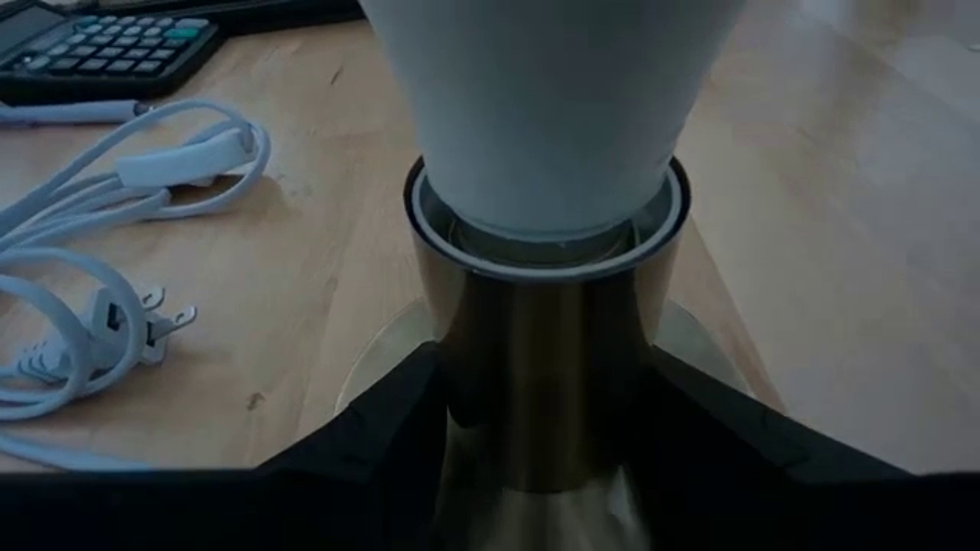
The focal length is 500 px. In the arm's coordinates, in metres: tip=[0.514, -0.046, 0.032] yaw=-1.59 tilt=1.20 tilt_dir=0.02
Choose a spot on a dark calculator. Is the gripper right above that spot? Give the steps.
Dark calculator: at (89, 58)
Spot straight below the gripper: (543, 439)
Offset right in the picture ≈ -0.281 m
Offset up in the picture ≈ 0.272 m
Picture right, in the arm's axes = (cos(yaw), sin(yaw)) = (cos(-1.59), sin(-1.59)) = (-0.019, -1.000)
Picture up, in the arm's axes = (-sin(yaw), cos(yaw)) = (1.000, -0.019)
Move = offset right × picture right + offset up × picture up = -0.281 × (-0.019, -1.000) + 0.272 × (1.000, -0.019) = (0.277, 0.276) m
New position = tip + move = (0.514, -0.046) + (0.277, 0.276) = (0.791, 0.230) m
Distance to move = √(0.277² + 0.276²) = 0.391 m
Lined up (within 0.02 m)? 0.391 ≥ 0.02, so no
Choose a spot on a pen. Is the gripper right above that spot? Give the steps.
Pen: at (94, 112)
Spot straight below the gripper: (543, 439)
Offset right in the picture ≈ -0.258 m
Offset up in the picture ≈ 0.222 m
Picture right, in the arm's axes = (cos(yaw), sin(yaw)) = (cos(-1.59), sin(-1.59)) = (-0.019, -1.000)
Picture up, in the arm's axes = (-sin(yaw), cos(yaw)) = (1.000, -0.019)
Move = offset right × picture right + offset up × picture up = -0.258 × (-0.019, -1.000) + 0.222 × (1.000, -0.019) = (0.227, 0.254) m
New position = tip + move = (0.514, -0.046) + (0.227, 0.254) = (0.741, 0.208) m
Distance to move = √(0.227² + 0.254²) = 0.341 m
Lined up (within 0.02 m)? 0.341 ≥ 0.02, so no
